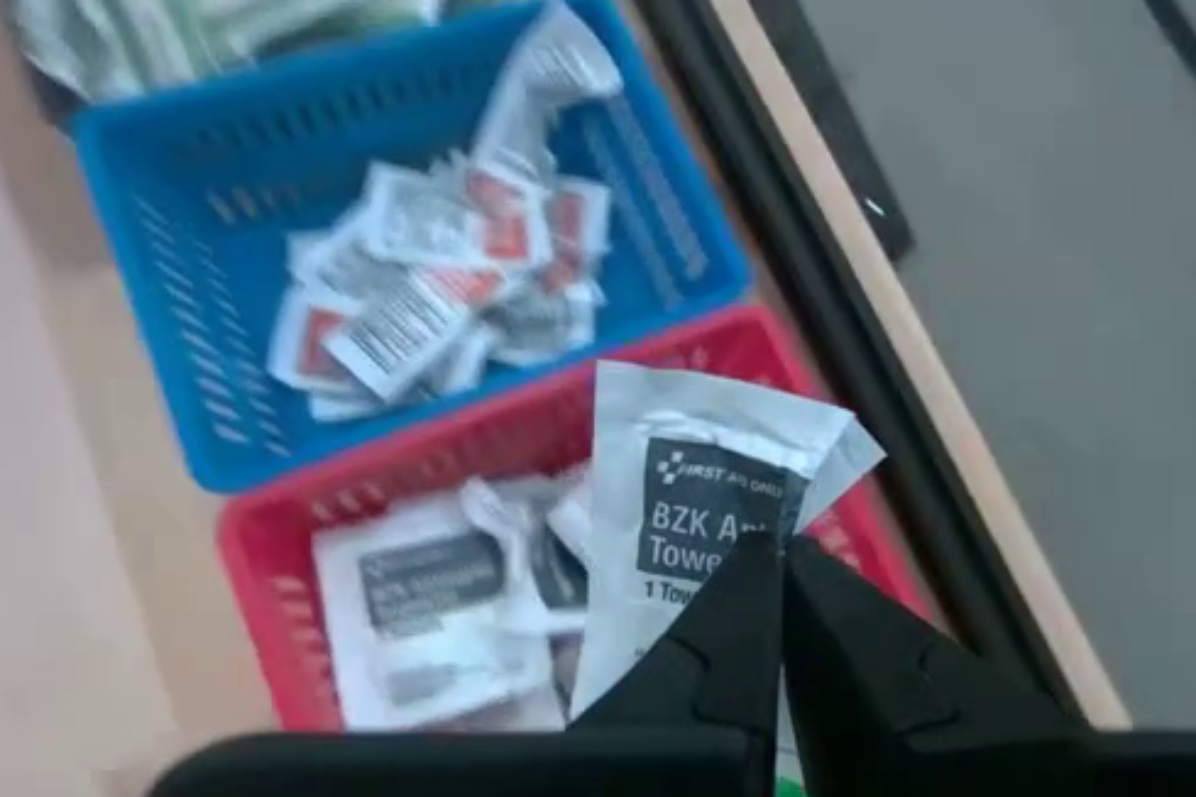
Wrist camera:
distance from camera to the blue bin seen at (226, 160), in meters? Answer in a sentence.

The depth of the blue bin seen at (226, 160) is 0.234 meters.

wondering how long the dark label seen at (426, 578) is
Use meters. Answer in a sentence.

The span of the dark label seen at (426, 578) along its longest direction is 0.035 meters.

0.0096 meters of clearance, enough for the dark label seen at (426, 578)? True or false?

False

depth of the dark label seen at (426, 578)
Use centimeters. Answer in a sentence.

The dark label seen at (426, 578) sits 20.9 centimeters from the camera.

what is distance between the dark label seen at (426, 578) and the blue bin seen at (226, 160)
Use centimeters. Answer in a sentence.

The Euclidean distance from the dark label seen at (426, 578) to the blue bin seen at (226, 160) measures 14.1 centimeters.

